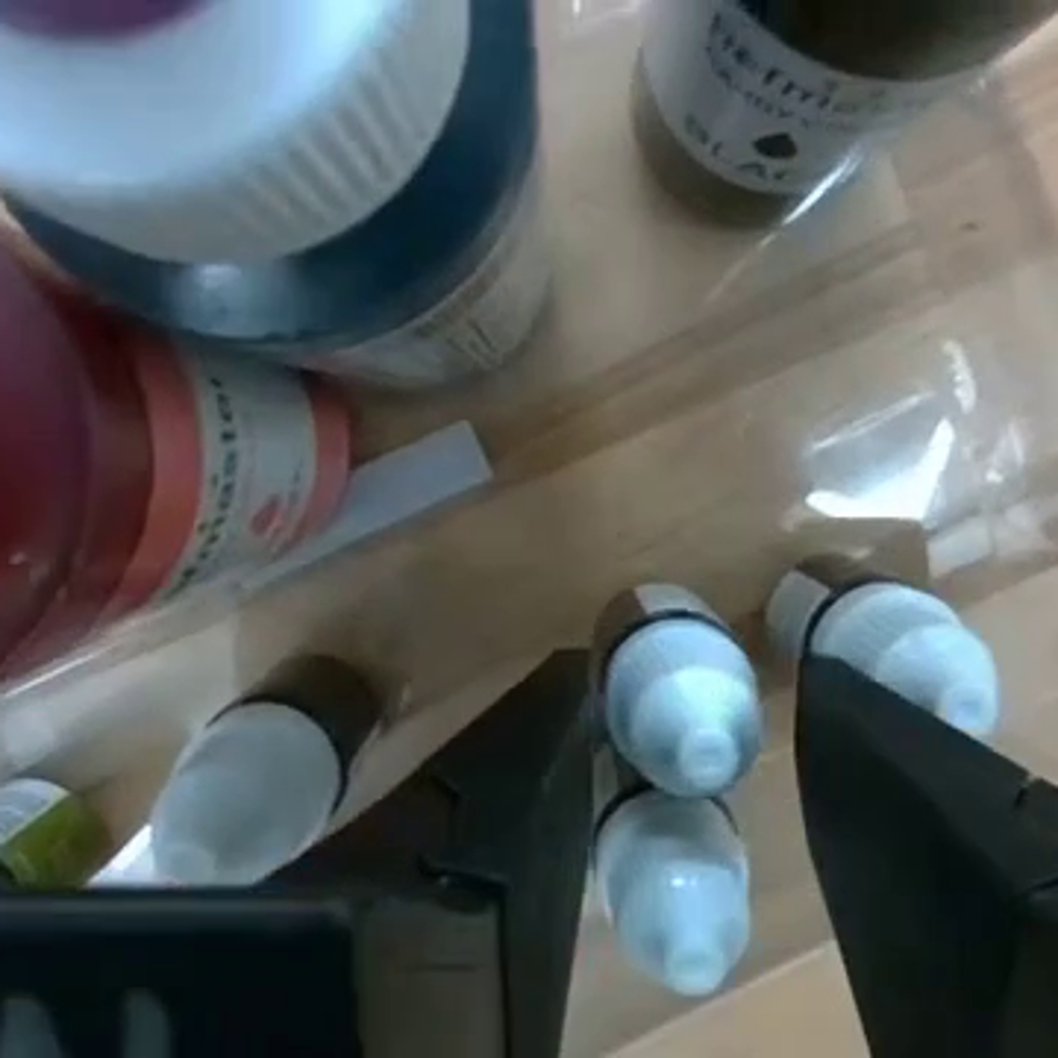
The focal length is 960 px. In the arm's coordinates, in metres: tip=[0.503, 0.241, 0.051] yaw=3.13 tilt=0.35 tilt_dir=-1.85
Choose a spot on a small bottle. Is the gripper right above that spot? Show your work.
Small bottle: at (680, 689)
Spot straight below the gripper: (712, 703)
Offset right in the picture ~ -0.005 m
Offset up in the picture ~ 0.003 m
Picture right, in the arm's axes = (cos(yaw), sin(yaw)) = (cos(3.13), sin(3.13)) = (-1.000, 0.012)
Picture up, in the arm's axes = (-sin(yaw), cos(yaw)) = (-0.012, -1.000)
Move = offset right * picture right + offset up * picture up = -0.005 * (-1.000, 0.012) + 0.003 * (-0.012, -1.000) = (0.005, -0.003) m
New position = tip + move = (0.503, 0.241) + (0.005, -0.003) = (0.508, 0.238) m
Length of the move = sqrt(0.005**2 + (-0.003)**2) = 0.006 m
Lined up (within 0.02 m)? 0.006 < 0.02, so yes
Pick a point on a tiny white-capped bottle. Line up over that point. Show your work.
Tiny white-capped bottle: at (671, 853)
Spot straight below the gripper: (712, 703)
Offset right in the picture ~ -0.006 m
Offset up in the picture ~ -0.014 m
Picture right, in the arm's axes = (cos(yaw), sin(yaw)) = (cos(3.13), sin(3.13)) = (-1.000, 0.012)
Picture up, in the arm's axes = (-sin(yaw), cos(yaw)) = (-0.012, -1.000)
Move = offset right * picture right + offset up * picture up = -0.006 * (-1.000, 0.012) + (-0.014) * (-0.012, -1.000) = (0.006, 0.014) m
New position = tip + move = (0.503, 0.241) + (0.006, 0.014) = (0.509, 0.255) m
Length of the move = sqrt(0.006**2 + 0.014**2) = 0.015 m
Lined up to begin with (within 0.02 m)? 0.015 < 0.02, so yes
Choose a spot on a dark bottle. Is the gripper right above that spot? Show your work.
Dark bottle: at (783, 83)
Spot straight below the gripper: (712, 703)
Offset right in the picture ~ 0.001 m
Offset up in the picture ~ 0.060 m
Picture right, in the arm's axes = (cos(yaw), sin(yaw)) = (cos(3.13), sin(3.13)) = (-1.000, 0.012)
Picture up, in the arm's axes = (-sin(yaw), cos(yaw)) = (-0.012, -1.000)
Move = offset right * picture right + offset up * picture up = 0.001 * (-1.000, 0.012) + 0.060 * (-0.012, -1.000) = (-0.002, -0.060) m
New position = tip + move = (0.503, 0.241) + (-0.002, -0.060) = (0.501, 0.181) m
Length of the move = sqrt((-0.002)**2 + (-0.060)**2) = 0.060 m
Lined up (within 0.02 m)? 0.060 >= 0.02, so no
